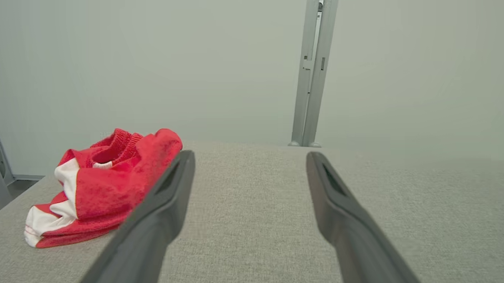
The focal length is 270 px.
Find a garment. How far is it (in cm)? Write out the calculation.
Pixel: (107, 174)
Opposite edges: (51, 246), (136, 134)
Size in the image = sqrt((136 - 51)^2 + (246 - 134)^2) = 141 px
True size ≈ 17.1 cm
Depth = focal length * true size / size in the image = 270 * 17.1 / 141 = 32.7 cm
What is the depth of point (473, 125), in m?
0.812
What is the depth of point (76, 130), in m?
0.880
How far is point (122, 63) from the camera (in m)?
0.782
